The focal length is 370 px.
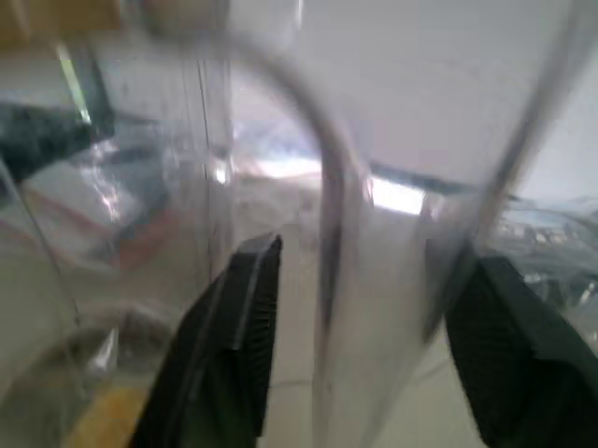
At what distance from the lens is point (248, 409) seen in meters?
0.066

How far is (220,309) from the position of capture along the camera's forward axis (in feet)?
0.208

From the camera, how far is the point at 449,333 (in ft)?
0.288

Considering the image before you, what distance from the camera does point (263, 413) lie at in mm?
76

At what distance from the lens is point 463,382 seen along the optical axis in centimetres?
8.0
